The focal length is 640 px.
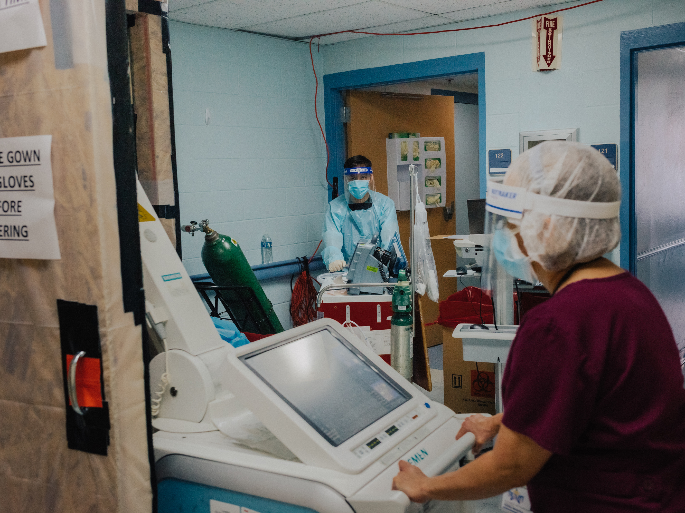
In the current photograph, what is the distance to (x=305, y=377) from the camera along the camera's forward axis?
138 cm

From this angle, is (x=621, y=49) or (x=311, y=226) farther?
(x=311, y=226)

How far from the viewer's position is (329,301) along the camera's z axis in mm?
3505

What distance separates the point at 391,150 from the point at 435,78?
26.9 inches

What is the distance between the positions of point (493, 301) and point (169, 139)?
1.37 meters

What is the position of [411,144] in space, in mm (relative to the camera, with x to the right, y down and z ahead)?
(531, -866, 4921)

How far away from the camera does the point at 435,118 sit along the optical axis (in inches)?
208

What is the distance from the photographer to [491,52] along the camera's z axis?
403cm

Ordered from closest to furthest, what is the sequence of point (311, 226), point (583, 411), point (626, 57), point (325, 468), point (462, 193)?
1. point (583, 411)
2. point (325, 468)
3. point (626, 57)
4. point (311, 226)
5. point (462, 193)

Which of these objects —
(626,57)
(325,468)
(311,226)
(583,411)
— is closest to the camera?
(583,411)

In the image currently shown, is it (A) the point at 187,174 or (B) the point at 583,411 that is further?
(A) the point at 187,174

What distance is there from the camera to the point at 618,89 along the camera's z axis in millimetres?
3606

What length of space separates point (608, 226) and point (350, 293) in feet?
8.52

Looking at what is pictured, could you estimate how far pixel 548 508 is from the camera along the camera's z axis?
42.5 inches

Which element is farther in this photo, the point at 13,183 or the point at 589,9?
the point at 589,9

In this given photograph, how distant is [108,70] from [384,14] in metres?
2.98

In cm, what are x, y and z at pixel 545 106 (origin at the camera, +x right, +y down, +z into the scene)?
(122, -91, 386)

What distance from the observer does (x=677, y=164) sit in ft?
14.6

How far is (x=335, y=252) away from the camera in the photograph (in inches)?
161

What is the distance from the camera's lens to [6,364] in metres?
1.39

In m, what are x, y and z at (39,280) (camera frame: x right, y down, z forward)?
(-0.62, 0.05, 1.31)

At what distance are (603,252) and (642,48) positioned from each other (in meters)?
2.96

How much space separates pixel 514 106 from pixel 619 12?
769 millimetres
